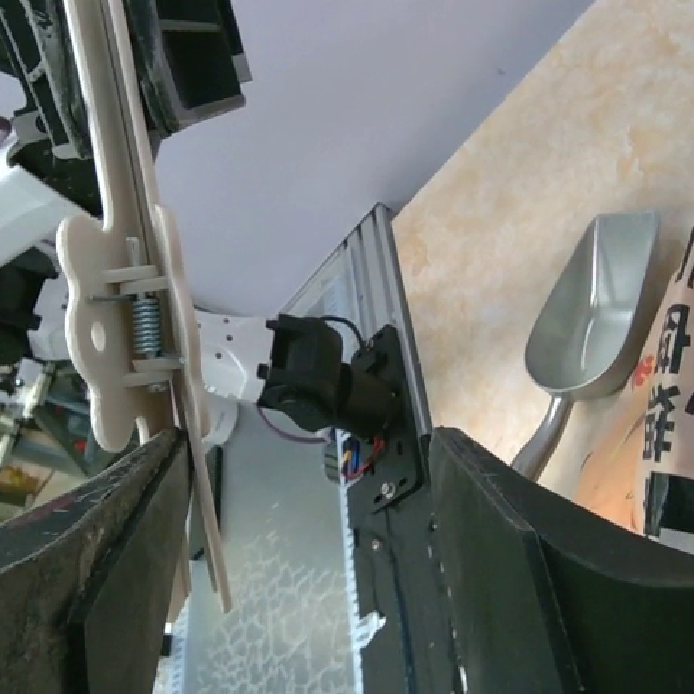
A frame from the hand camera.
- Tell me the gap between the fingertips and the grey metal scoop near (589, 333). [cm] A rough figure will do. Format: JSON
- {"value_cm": 35}
